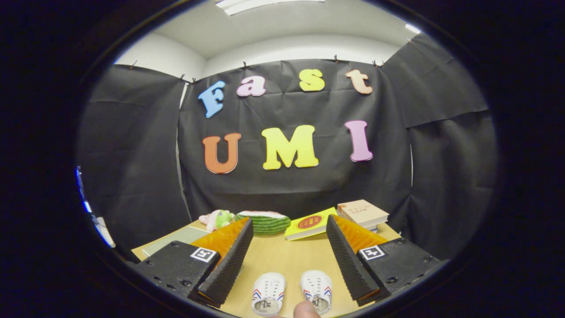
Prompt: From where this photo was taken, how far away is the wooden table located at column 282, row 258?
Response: 43.4 cm

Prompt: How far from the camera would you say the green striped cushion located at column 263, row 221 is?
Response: 60.4 cm

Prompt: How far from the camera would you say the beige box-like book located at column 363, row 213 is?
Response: 53.5 cm

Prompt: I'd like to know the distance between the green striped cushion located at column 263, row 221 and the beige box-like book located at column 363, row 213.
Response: 46.3 cm

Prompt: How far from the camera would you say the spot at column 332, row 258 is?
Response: 39.8 cm

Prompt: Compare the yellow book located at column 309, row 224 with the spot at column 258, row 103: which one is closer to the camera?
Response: The yellow book located at column 309, row 224

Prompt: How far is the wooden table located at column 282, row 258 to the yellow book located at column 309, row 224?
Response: 24.0 cm

